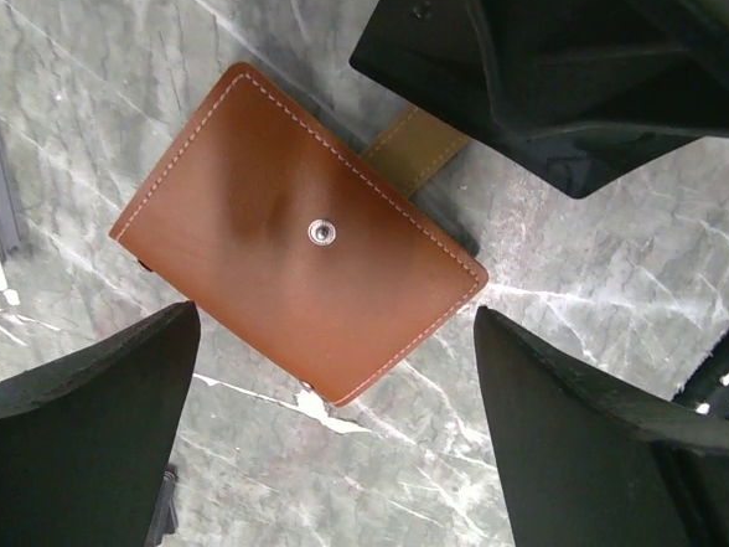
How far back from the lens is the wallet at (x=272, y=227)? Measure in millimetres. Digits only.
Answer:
173
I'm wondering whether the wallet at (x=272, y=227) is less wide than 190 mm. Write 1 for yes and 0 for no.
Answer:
1
